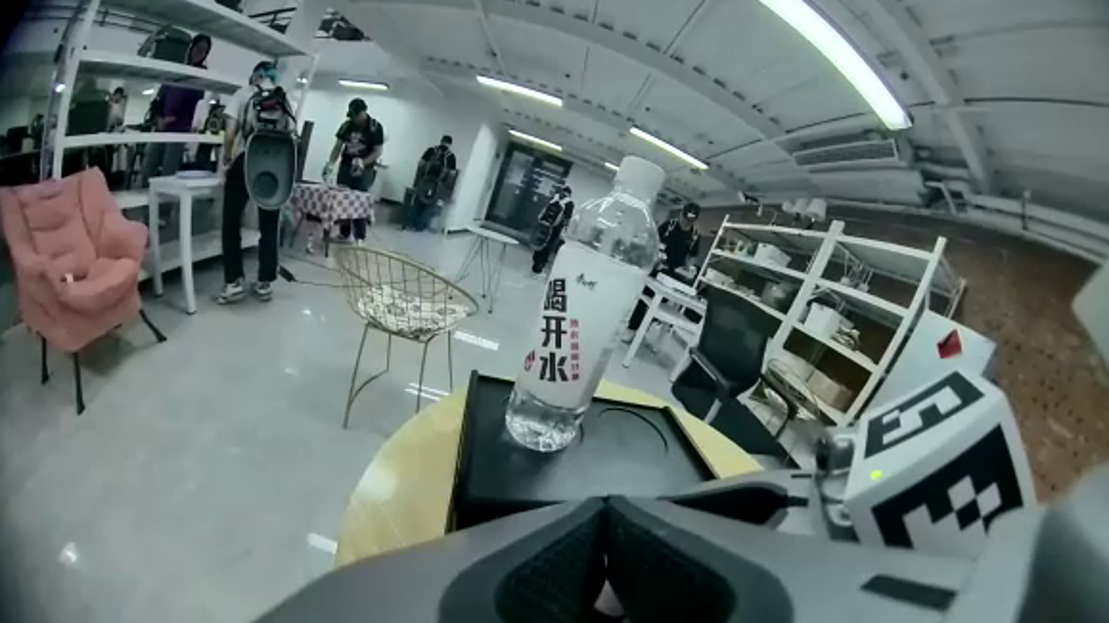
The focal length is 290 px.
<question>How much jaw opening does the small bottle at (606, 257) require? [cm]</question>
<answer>6 cm.</answer>
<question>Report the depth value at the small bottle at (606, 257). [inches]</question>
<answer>7 in.</answer>
